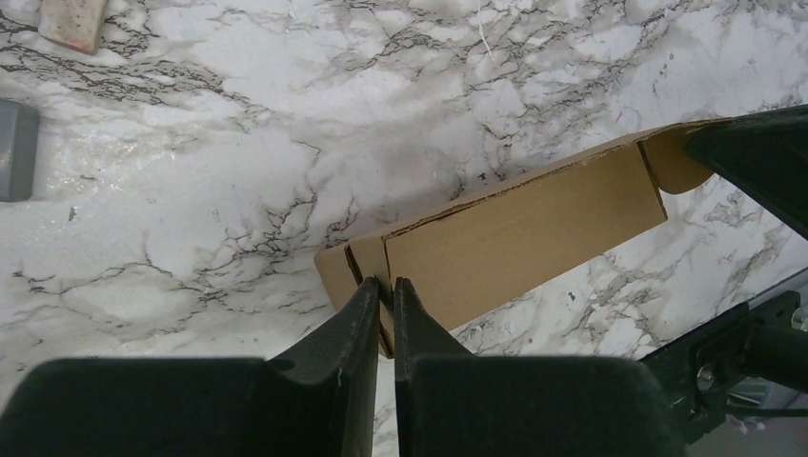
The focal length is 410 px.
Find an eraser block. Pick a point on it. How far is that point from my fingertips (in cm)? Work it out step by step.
Where the fingertips would meet: pixel (387, 285), depth ≈ 14.9 cm
Eraser block: pixel (21, 126), depth ≈ 17.6 cm
Ahead = object depth − fingertip depth = 17.6 − 14.9 = 2.7 cm
Right of the fingertips ≈ -15.9 cm
Down from the fingertips ≈ -6.5 cm
Straight-line distance = √(ahead² + right² + down²) = √(2.7² + (-15.9)² + (-6.5)²) = 17.4 cm
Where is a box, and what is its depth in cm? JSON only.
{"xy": [515, 233], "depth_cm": 19.2}
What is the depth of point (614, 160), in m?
0.215
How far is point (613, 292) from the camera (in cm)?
36.9
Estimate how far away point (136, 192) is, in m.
0.210
